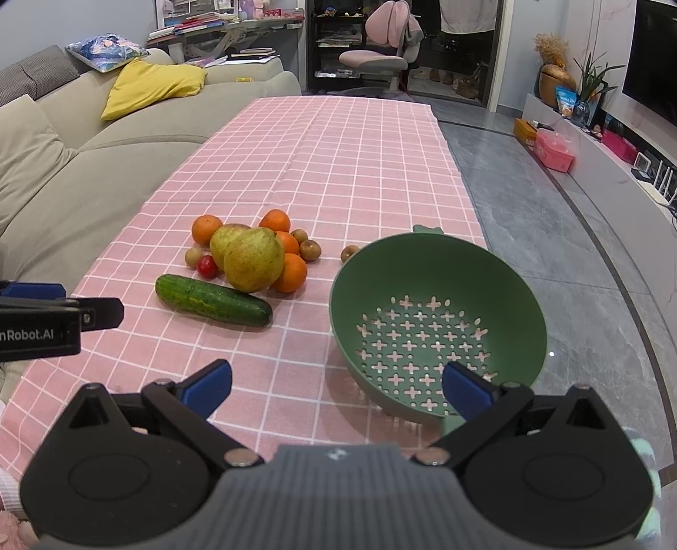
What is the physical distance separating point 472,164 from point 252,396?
5.591ft

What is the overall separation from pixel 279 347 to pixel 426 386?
152mm

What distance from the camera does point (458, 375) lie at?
115mm

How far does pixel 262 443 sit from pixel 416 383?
0.507 feet

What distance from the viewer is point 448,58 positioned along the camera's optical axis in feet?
9.98

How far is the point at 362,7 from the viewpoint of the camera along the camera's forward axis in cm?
203.3

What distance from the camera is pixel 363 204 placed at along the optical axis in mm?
510

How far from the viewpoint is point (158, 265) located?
40.9 centimetres

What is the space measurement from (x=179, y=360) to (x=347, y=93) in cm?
247.0

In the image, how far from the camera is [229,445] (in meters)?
0.06

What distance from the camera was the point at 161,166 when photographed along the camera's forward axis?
26.00 inches

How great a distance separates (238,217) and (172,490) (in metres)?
0.48

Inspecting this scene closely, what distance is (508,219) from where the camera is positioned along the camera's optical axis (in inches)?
48.26

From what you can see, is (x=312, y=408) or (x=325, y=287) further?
(x=325, y=287)

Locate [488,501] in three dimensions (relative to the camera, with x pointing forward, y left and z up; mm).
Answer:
(40, -25, -37)

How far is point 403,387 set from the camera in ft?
0.96

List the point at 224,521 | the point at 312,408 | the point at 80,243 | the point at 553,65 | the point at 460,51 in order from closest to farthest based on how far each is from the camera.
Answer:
the point at 224,521 → the point at 312,408 → the point at 80,243 → the point at 553,65 → the point at 460,51

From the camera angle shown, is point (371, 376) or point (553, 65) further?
point (553, 65)

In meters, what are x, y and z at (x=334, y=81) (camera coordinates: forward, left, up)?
(2.476, 0.035, 1.683)

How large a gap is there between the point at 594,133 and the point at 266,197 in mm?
2178

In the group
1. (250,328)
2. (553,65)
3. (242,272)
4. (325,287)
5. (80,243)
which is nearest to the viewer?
(242,272)

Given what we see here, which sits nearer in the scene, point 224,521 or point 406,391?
point 224,521

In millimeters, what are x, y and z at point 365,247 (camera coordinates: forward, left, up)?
(318, -26, 27)
